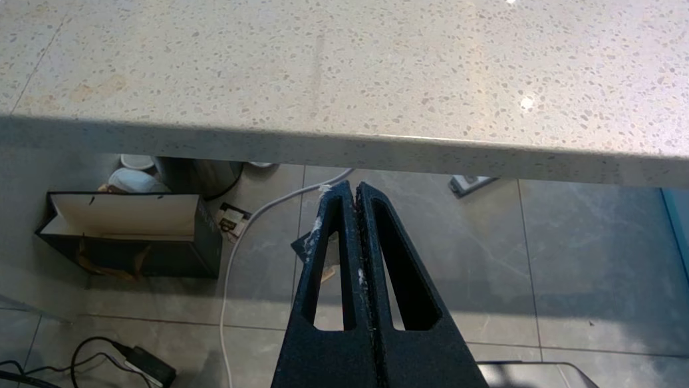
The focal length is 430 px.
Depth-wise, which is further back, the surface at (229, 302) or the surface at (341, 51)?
surface at (229, 302)
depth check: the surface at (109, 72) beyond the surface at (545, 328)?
no
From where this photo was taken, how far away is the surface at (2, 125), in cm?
28.3
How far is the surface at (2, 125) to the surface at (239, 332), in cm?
78.9
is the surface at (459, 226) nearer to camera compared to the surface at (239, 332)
no
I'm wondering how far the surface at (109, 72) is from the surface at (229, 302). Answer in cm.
80.1
